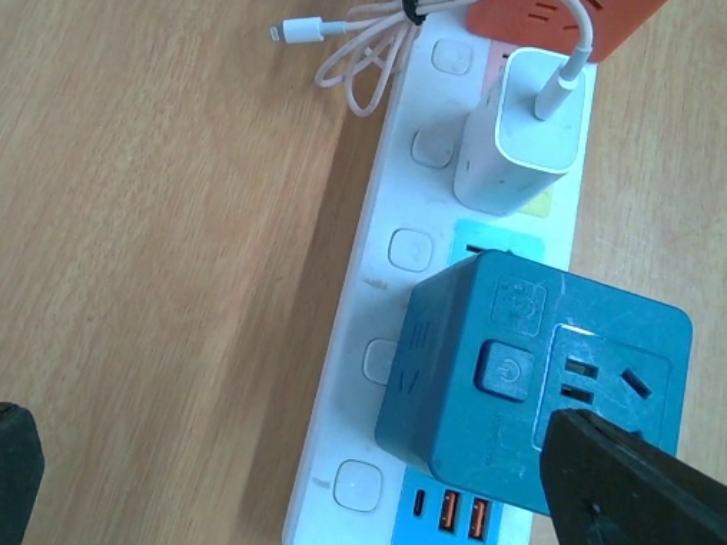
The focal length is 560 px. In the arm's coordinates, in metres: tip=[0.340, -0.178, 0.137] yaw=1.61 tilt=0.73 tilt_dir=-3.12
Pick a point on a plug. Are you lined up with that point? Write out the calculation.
Plug: pixel (514, 152)
Where the gripper would land, going straight down: (288, 417)
Offset right in the picture: about 0.067 m
Offset up in the picture: about 0.080 m
Picture right, in the arm's axes = (cos(yaw), sin(yaw)) = (cos(1.61), sin(1.61)) = (-0.039, 0.999)
Picture up, in the arm's axes = (-sin(yaw), cos(yaw)) = (-0.999, -0.039)
Move = offset right * picture right + offset up * picture up = 0.067 * (-0.039, 0.999) + 0.080 * (-0.999, -0.039) = (-0.083, 0.064) m
New position = tip + move = (0.340, -0.178) + (-0.083, 0.064) = (0.257, -0.114) m
Length of the move = sqrt((-0.083)^2 + 0.064^2) = 0.105 m
Lined up (within 0.02 m)? 0.105 >= 0.02, so no
